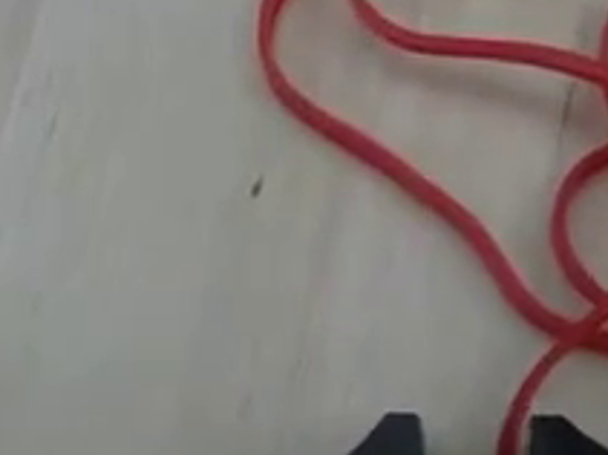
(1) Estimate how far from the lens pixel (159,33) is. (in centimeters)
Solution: 12.2
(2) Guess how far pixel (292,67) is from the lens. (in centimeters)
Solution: 11.8
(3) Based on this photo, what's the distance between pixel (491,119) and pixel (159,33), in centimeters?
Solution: 4.3
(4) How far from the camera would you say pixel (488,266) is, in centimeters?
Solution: 10.6
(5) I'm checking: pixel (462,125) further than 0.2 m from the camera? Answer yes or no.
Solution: No.
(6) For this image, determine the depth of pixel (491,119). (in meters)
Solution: 0.113
